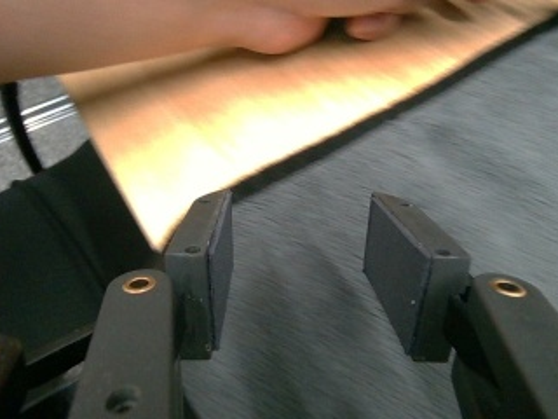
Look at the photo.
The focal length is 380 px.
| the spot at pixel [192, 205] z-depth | 9.8 centimeters |
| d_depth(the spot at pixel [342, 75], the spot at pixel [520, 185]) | 2.7 centimeters |
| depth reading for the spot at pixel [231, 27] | 16.8 centimeters |
